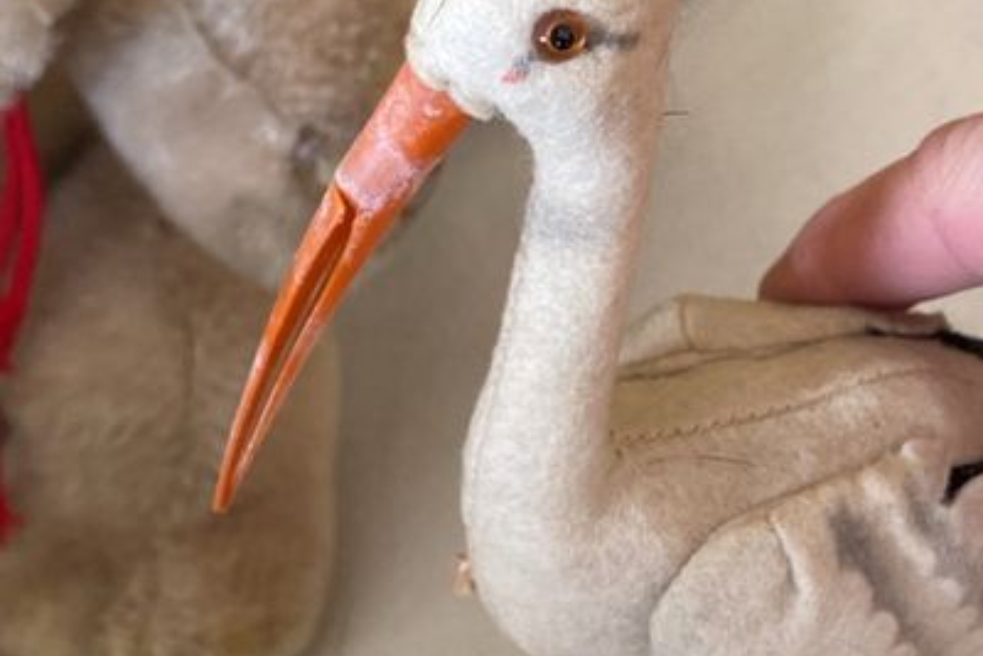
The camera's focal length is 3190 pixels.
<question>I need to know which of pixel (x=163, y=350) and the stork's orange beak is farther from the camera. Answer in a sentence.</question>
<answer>Pixel (x=163, y=350) lies farther out.</answer>
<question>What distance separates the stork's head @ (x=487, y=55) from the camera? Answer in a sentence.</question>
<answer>The stork's head @ (x=487, y=55) sits about 30.5 cm away.</answer>
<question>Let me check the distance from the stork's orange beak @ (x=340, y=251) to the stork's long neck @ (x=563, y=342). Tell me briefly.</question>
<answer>About 2.6 cm, straight-line.</answer>
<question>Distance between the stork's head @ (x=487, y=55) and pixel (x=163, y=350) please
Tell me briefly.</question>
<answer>Roughly 13.4 cm in a straight line.</answer>
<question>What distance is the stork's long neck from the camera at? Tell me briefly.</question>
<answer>Approximately 32.6 cm.</answer>
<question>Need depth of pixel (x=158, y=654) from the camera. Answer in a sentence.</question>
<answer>I'd estimate 41.7 cm.</answer>
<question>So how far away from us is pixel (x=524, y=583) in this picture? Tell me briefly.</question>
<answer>About 33.9 cm.</answer>
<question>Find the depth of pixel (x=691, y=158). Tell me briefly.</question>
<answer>Estimated at 48.8 cm.</answer>
